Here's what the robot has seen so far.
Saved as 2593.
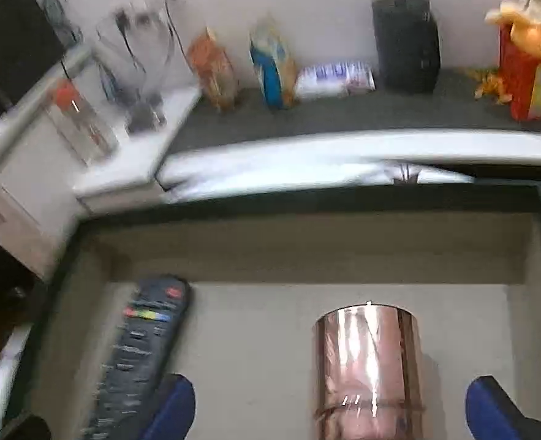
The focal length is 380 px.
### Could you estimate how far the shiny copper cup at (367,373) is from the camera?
120 mm

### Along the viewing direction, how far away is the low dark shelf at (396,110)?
785 mm

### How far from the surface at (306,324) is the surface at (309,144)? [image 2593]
644 mm

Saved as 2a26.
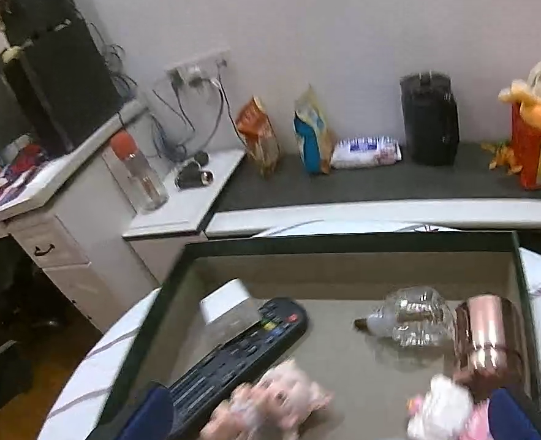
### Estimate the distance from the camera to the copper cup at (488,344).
185 mm

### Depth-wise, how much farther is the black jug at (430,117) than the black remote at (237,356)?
564 mm

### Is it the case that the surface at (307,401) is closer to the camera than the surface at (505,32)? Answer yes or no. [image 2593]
yes

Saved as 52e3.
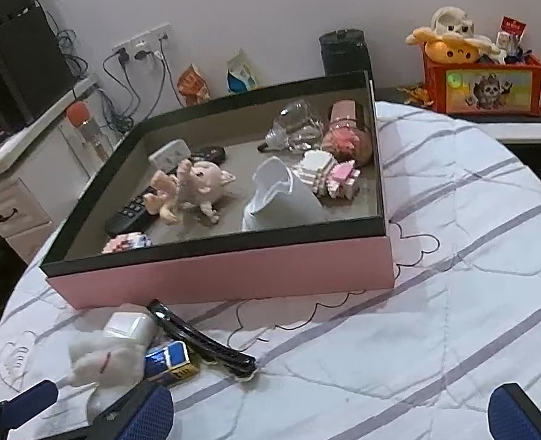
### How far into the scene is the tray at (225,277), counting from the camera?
245 mm

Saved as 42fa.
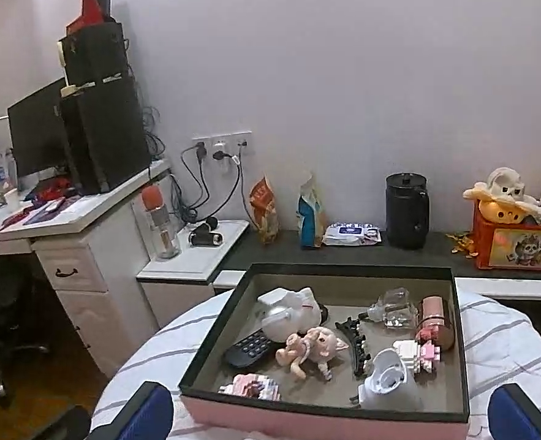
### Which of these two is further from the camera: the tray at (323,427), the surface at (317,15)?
the surface at (317,15)

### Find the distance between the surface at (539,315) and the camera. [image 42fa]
878 mm

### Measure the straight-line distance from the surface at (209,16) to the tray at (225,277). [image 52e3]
1107 mm

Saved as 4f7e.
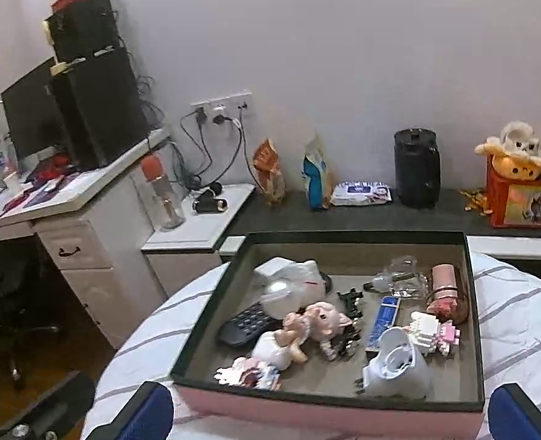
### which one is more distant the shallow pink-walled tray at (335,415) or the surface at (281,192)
the surface at (281,192)

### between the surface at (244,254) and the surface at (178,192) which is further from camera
the surface at (178,192)

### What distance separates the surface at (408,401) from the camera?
244 mm

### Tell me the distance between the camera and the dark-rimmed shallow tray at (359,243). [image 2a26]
282 mm

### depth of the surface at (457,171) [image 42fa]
1143 mm

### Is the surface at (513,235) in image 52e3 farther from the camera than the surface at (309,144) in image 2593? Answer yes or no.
no

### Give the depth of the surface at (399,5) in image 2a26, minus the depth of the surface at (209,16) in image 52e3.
-267 mm

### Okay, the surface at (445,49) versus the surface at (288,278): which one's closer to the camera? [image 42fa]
the surface at (288,278)

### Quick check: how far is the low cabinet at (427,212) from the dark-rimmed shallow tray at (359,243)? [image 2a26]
594 mm

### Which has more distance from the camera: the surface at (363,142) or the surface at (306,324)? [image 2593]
the surface at (363,142)

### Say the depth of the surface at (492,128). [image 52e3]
847 mm

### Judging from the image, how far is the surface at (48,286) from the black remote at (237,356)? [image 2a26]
1952 mm

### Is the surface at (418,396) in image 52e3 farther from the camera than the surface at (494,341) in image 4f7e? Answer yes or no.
no

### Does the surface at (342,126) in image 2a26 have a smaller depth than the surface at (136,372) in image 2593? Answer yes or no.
no

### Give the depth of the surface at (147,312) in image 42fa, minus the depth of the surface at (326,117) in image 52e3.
921 mm

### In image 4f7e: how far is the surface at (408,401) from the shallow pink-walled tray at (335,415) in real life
63 mm

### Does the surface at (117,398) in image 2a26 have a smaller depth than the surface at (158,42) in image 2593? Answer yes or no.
yes

